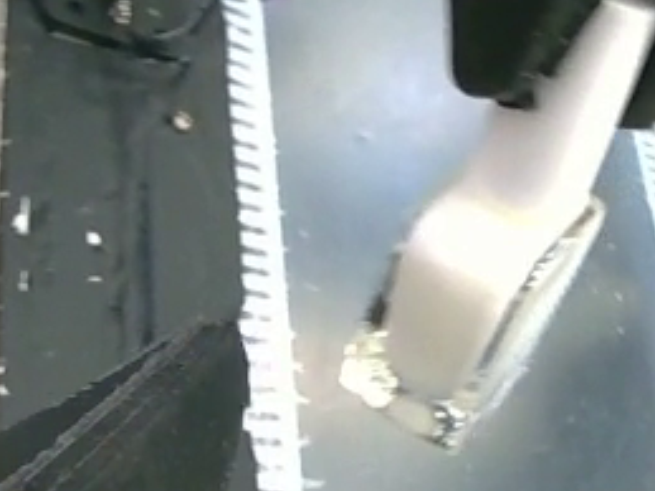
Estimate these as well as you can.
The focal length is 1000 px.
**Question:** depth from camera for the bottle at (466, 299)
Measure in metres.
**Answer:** 0.122 metres

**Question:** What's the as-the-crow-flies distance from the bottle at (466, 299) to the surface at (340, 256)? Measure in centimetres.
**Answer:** 37.2 centimetres

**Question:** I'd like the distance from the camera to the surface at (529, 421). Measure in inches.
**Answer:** 21.1 inches

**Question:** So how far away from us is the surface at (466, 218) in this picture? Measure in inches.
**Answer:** 4.9 inches

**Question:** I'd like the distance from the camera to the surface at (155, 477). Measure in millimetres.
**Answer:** 116 millimetres

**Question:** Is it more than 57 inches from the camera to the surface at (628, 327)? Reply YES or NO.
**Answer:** NO

